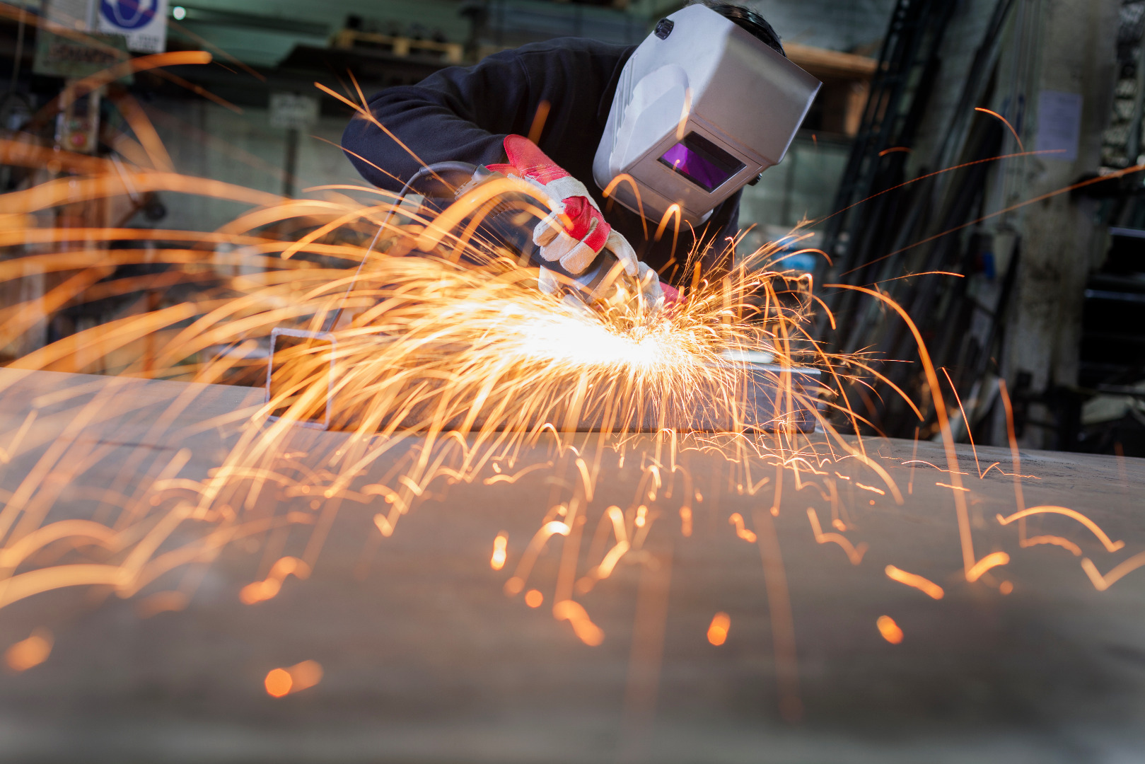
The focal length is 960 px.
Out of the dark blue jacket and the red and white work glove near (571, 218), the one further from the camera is the dark blue jacket.
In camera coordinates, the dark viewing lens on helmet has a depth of 115.4 centimeters.
